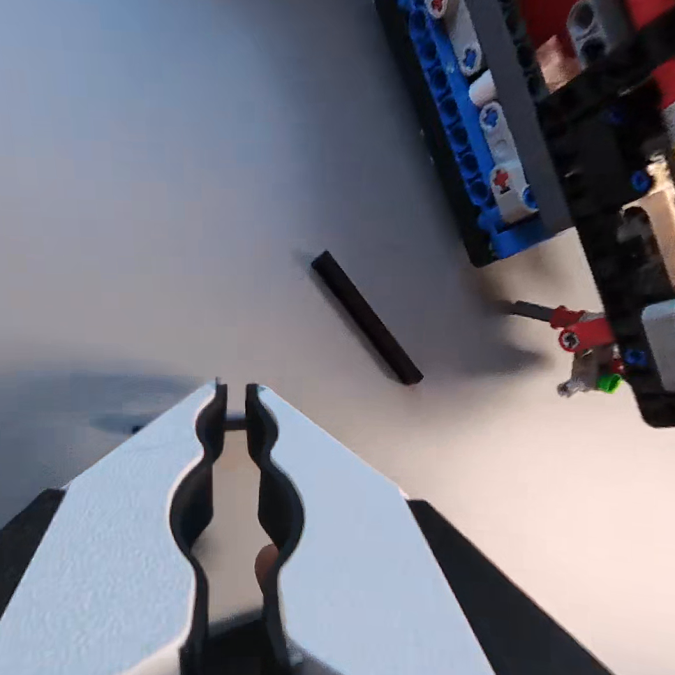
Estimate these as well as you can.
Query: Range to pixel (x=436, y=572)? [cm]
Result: Approximately 8 cm.
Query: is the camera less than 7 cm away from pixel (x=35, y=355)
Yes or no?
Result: No.
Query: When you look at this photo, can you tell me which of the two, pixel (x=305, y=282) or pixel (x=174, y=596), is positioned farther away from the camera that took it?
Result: Pixel (x=305, y=282).
